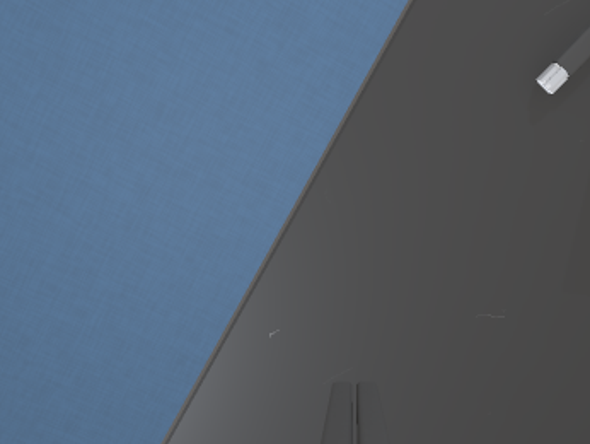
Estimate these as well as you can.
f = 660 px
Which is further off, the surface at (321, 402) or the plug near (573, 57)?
I think the surface at (321, 402).
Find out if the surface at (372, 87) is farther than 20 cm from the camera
Yes
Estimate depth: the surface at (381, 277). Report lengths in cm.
Depth: 43.5 cm.
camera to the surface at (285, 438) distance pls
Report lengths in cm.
Close to 46.9 cm.
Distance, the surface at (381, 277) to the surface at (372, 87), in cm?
About 12.5 cm.
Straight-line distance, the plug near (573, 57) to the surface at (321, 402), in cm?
Close to 28.2 cm.
